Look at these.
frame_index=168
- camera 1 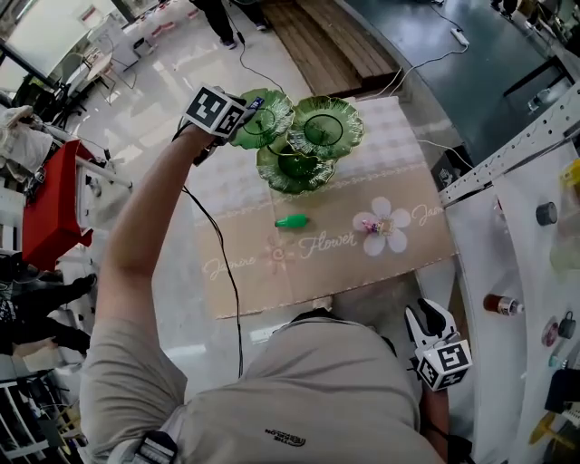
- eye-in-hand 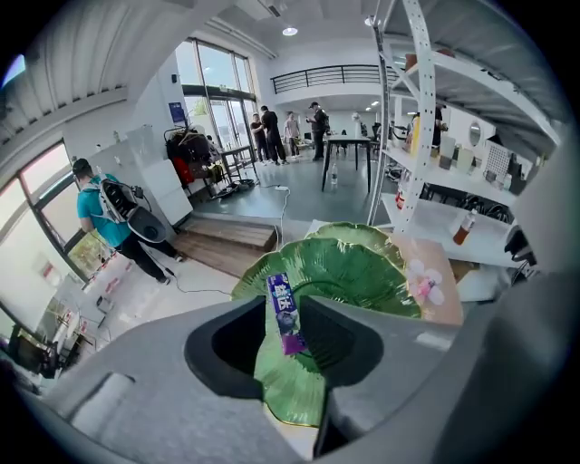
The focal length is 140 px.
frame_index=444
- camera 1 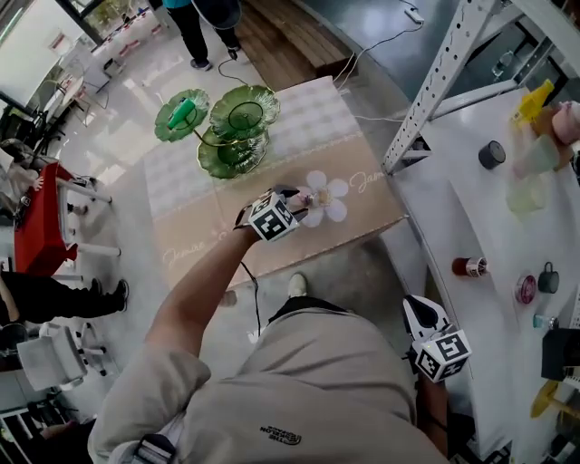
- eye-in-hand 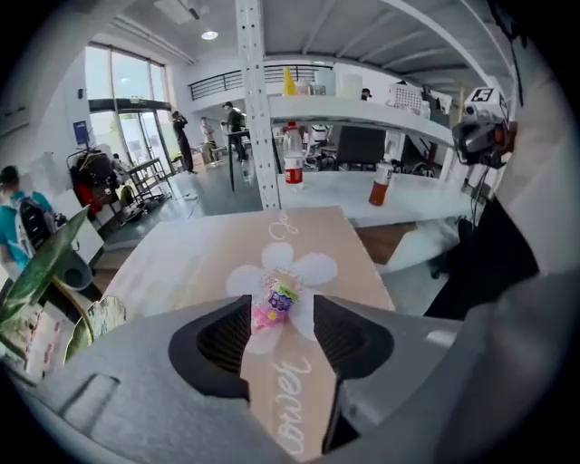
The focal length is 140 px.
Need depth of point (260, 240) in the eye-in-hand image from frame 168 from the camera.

Maybe 1.48 m.

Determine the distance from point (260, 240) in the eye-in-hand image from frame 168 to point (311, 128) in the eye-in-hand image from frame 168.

It comes to 3.81 m.

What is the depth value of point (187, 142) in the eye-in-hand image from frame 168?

About 1.79 m from the camera.

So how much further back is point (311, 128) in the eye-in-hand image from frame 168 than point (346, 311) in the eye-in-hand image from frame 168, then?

Point (311, 128) in the eye-in-hand image from frame 168 is farther by 3.38 m.

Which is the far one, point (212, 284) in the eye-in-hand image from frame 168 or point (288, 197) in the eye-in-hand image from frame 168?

Probably point (288, 197) in the eye-in-hand image from frame 168.

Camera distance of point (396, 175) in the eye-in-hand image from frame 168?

Roughly 2.07 m from the viewpoint.

